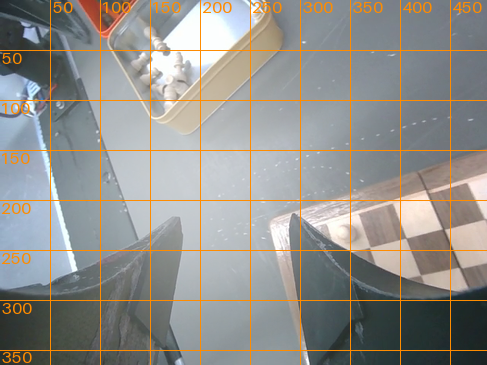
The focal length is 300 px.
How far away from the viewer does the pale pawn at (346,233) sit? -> 26.7 cm
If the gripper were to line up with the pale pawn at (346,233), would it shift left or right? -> Right
